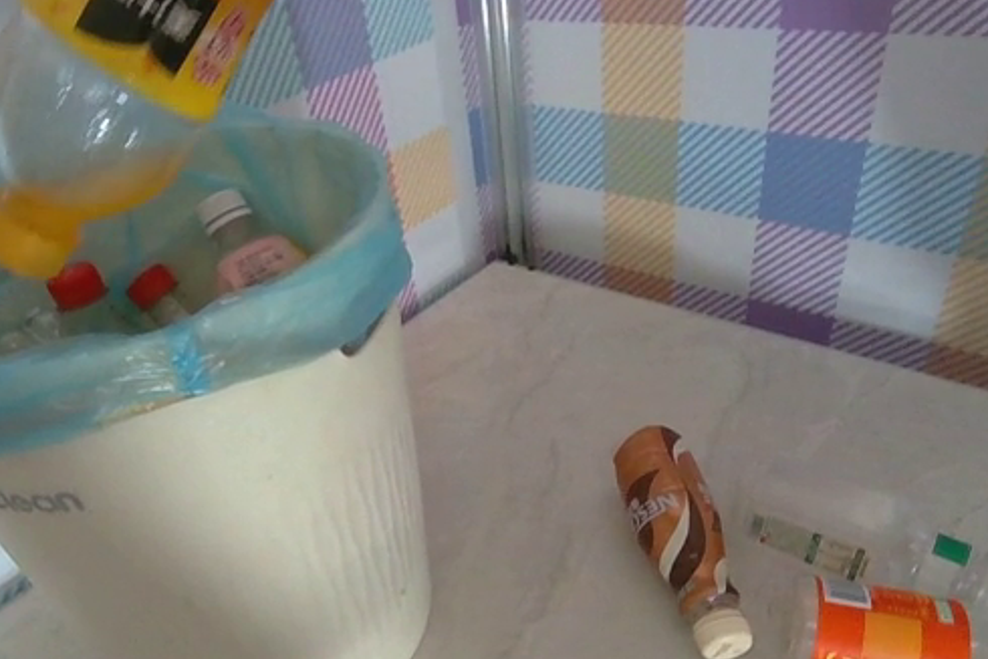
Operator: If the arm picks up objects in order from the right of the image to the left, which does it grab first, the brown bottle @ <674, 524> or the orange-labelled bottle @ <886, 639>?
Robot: the orange-labelled bottle
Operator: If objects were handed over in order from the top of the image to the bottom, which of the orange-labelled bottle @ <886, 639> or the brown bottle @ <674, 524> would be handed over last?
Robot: the orange-labelled bottle
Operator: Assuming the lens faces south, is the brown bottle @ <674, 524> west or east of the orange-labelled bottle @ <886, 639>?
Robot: east
